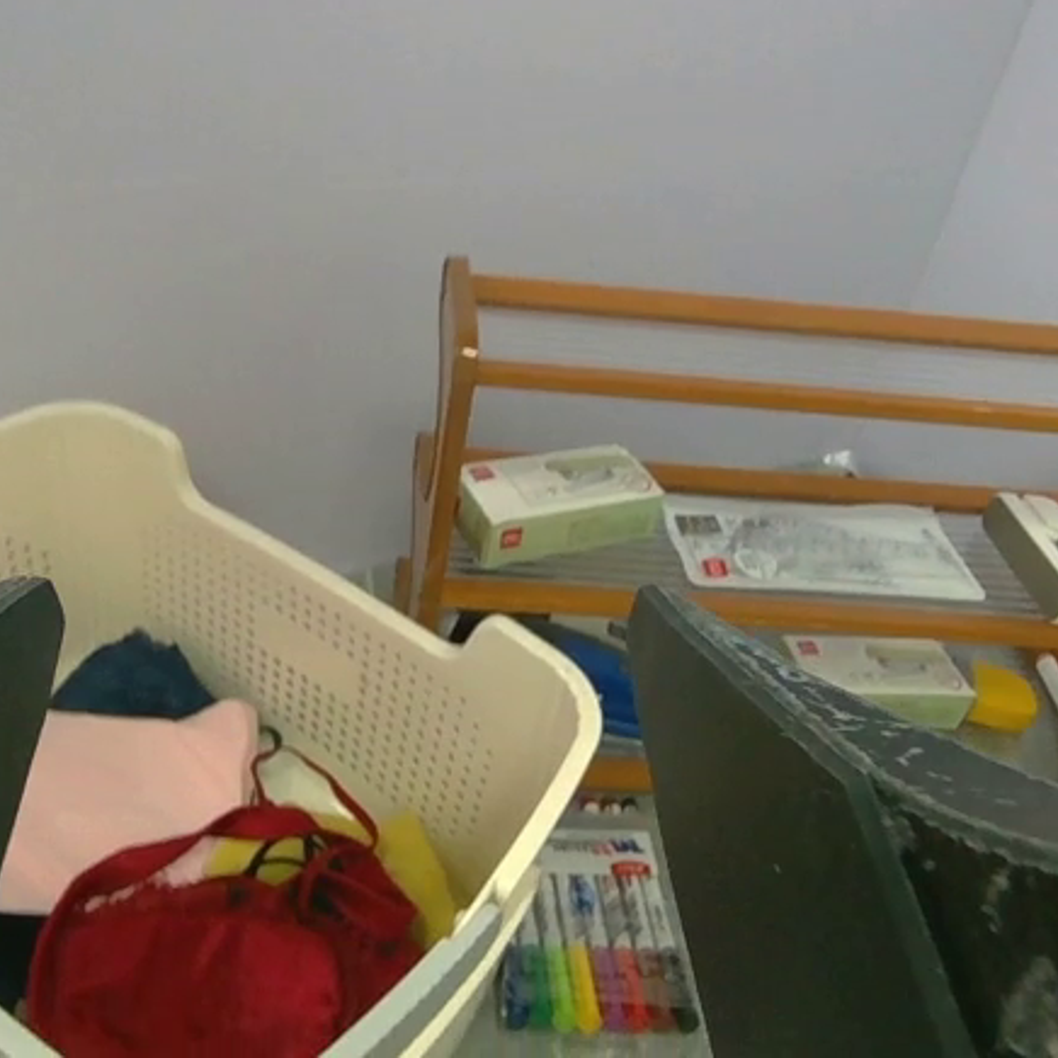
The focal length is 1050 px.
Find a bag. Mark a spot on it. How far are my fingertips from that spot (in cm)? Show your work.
Where the fingertips would meet: pixel (339, 605), depth: about 14.9 cm
Bag: pixel (217, 967), depth: about 45.4 cm
Forward = object depth - fingertip depth = 45.4 - 14.9 = 30.5 cm
Right of the fingertips: about -6.6 cm
Down from the fingertips: about 19.4 cm
Distance = sqrt(forward^2 + right^2 + down^2) = sqrt(30.5^2 + (-6.6)^2 + 19.4^2) = 36.7 cm
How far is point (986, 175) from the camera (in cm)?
85.5
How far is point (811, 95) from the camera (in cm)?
76.7
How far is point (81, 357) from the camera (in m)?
0.634
